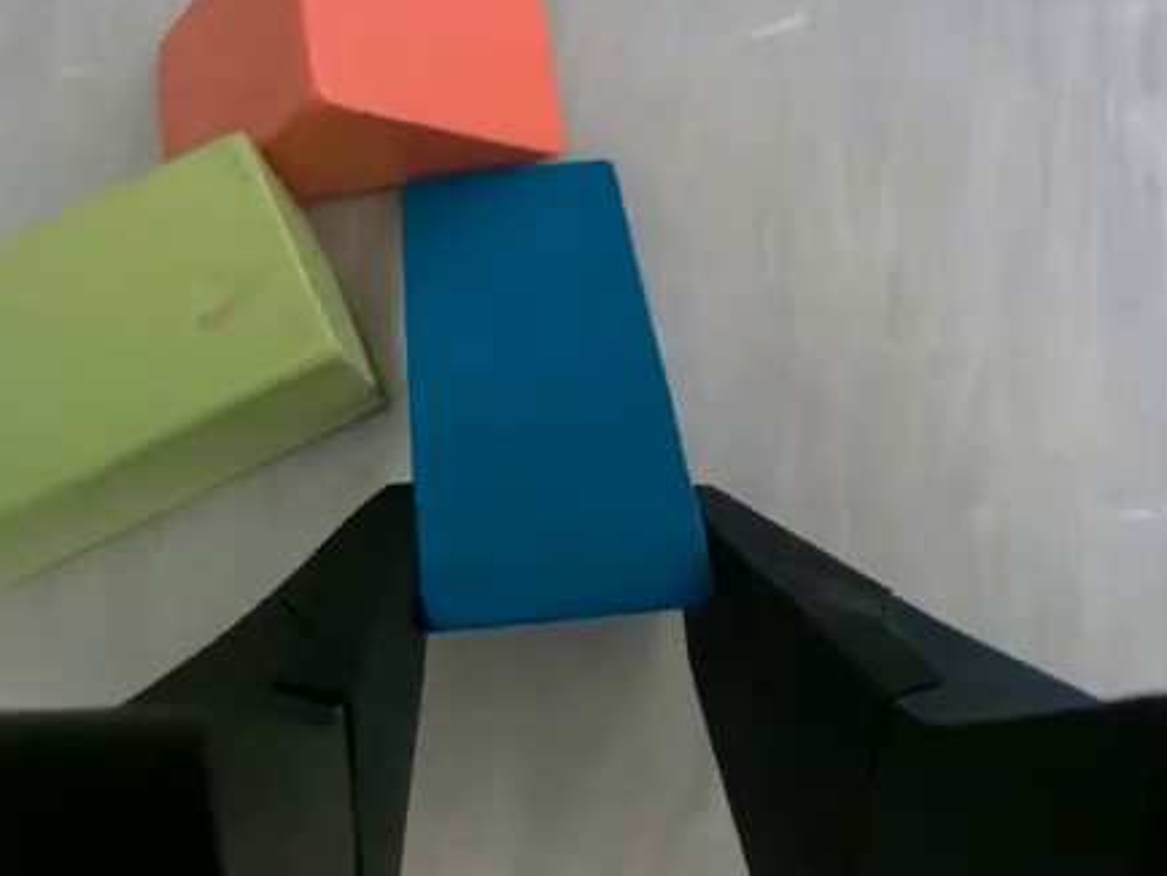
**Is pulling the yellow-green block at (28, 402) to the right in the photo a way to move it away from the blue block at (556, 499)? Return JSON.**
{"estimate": "no"}

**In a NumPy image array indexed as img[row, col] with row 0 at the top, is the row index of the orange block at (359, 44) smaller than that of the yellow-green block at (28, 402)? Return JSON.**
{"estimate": "yes"}

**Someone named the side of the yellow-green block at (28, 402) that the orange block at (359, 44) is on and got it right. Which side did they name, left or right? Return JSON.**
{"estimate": "right"}

